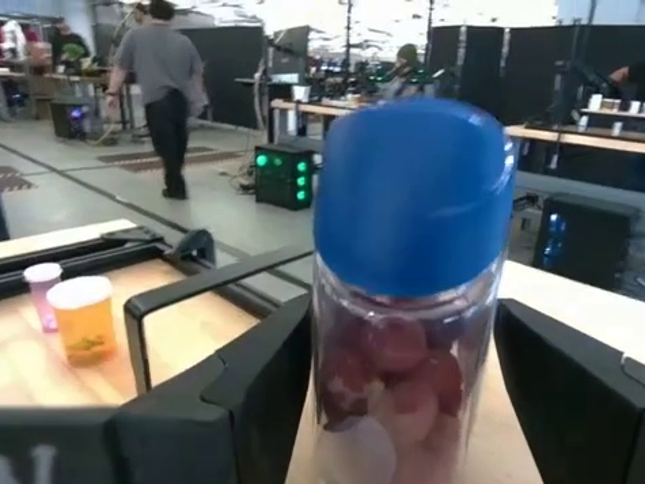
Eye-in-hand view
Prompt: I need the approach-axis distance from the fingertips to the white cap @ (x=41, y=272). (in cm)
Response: 26.9 cm

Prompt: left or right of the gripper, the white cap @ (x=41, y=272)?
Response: left

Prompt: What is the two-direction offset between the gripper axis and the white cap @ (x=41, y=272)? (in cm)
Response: 31.2 cm left, then 11.1 cm down

